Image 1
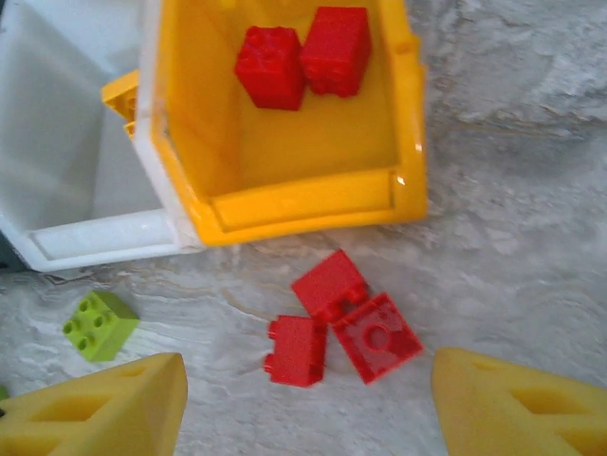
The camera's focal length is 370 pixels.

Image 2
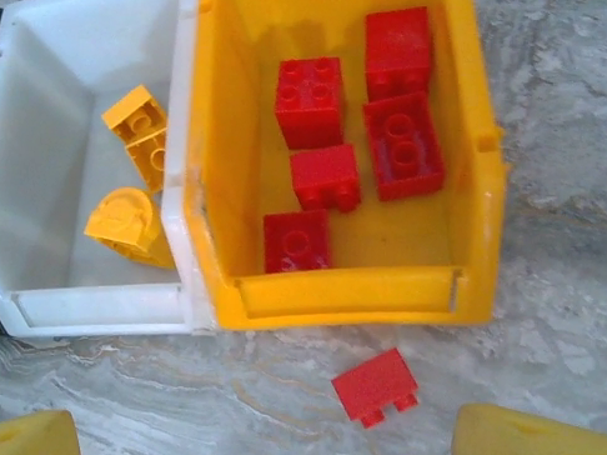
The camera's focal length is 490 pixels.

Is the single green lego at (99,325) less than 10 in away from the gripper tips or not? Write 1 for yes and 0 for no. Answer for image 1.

1

